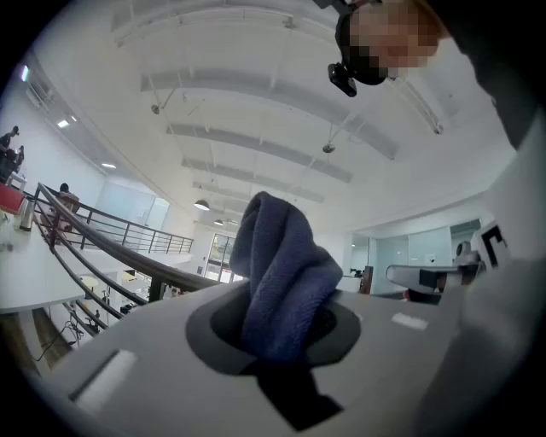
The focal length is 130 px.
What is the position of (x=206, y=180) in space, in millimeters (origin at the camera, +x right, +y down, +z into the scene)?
(-2360, -1374, 4241)

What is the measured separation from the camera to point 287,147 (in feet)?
8.312

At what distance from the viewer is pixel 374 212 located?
2156 millimetres

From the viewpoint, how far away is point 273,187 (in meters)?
3.794

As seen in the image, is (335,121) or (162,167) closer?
(335,121)

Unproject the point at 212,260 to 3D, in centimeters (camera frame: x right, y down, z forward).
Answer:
(-300.3, 214.5, 607.1)

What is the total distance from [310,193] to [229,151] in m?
2.675

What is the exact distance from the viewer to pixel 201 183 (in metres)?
4.487

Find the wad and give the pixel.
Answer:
[279,277]

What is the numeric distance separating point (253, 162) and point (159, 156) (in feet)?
8.164

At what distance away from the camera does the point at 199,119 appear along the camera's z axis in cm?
206.5

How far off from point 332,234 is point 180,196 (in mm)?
5154

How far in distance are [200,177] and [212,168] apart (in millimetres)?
964

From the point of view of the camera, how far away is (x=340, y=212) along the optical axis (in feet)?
10.381

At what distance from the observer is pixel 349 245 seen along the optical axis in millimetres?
3023

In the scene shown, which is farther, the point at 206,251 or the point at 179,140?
the point at 206,251

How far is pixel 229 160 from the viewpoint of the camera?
322.6 cm

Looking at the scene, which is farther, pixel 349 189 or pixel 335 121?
pixel 349 189
